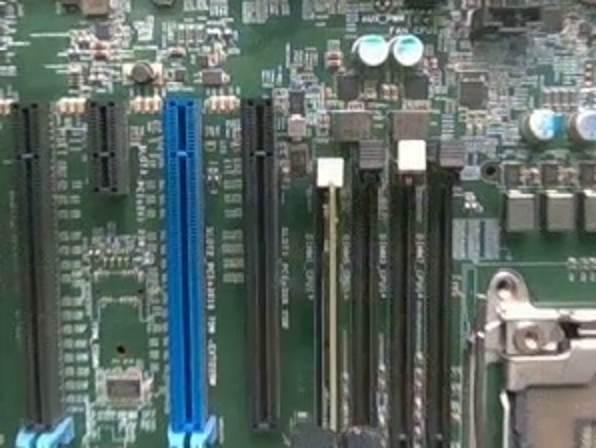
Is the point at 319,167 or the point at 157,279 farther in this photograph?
the point at 157,279

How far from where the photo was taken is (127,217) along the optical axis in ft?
0.71

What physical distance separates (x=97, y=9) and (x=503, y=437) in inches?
6.43

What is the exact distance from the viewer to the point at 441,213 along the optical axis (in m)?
0.22

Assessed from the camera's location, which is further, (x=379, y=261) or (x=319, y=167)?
(x=379, y=261)

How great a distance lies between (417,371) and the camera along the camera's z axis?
0.22m

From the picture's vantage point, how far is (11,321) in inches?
8.70

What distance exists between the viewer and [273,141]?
0.684 feet

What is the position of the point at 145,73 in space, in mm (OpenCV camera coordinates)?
(-41, -41, 209)

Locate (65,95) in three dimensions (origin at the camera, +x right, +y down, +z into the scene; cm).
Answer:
(-6.4, -3.5, 21.3)

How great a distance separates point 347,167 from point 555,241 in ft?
0.20

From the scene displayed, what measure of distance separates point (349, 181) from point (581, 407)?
91 mm

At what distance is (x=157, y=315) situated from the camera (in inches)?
8.72

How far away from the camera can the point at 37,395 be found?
0.708ft

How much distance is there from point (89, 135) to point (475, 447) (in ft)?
0.45

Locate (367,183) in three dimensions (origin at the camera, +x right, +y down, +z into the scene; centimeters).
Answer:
(1.8, -1.1, 20.7)

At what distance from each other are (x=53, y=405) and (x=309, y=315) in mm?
74

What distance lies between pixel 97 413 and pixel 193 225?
63mm

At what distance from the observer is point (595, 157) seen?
21.7cm

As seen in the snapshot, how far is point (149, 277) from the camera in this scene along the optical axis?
220mm
